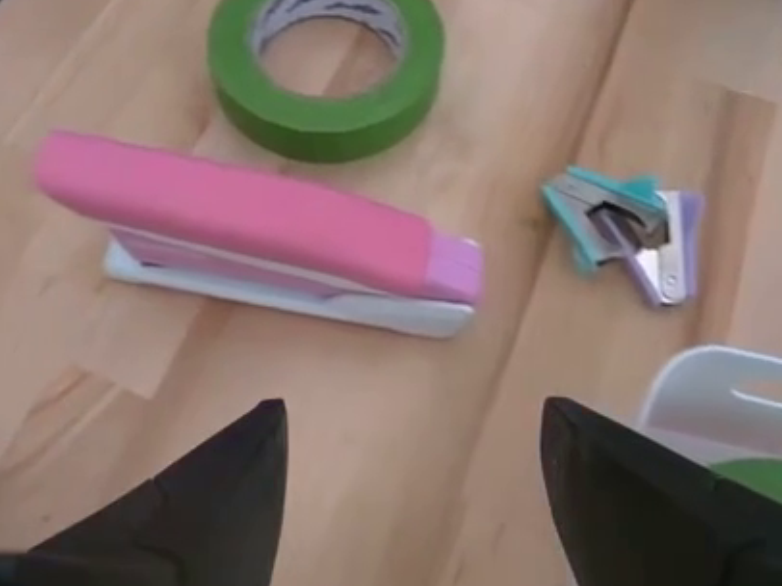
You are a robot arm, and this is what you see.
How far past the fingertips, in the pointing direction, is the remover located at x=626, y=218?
It's 19.3 cm.
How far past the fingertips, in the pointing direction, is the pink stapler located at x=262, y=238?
It's 13.1 cm.
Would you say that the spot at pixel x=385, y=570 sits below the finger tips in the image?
Yep.
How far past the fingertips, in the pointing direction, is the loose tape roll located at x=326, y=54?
It's 27.7 cm.
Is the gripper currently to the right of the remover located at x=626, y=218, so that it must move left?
Nope.
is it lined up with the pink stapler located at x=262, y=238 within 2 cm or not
Nope.
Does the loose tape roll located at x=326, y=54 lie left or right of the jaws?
That's left.
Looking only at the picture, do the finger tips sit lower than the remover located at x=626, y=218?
Yep.
